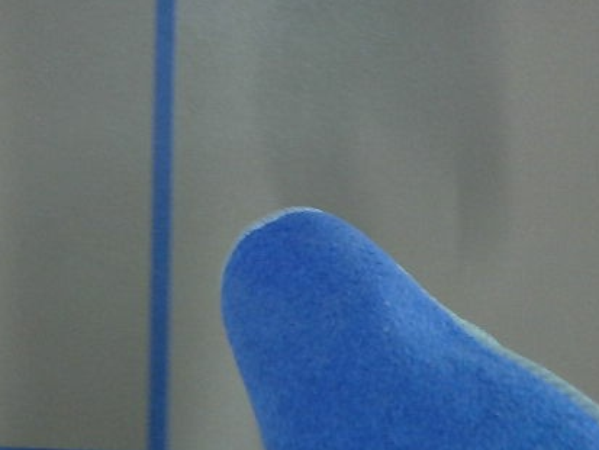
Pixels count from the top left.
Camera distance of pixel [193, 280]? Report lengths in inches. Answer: 13.8 inches.
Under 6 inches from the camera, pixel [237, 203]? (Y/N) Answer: N.
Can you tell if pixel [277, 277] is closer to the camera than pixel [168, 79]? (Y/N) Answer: Y.
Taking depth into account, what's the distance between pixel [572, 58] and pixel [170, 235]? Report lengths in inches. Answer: 9.0 inches.
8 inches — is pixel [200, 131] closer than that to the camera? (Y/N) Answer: N.
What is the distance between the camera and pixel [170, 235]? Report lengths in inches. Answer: 13.9 inches.
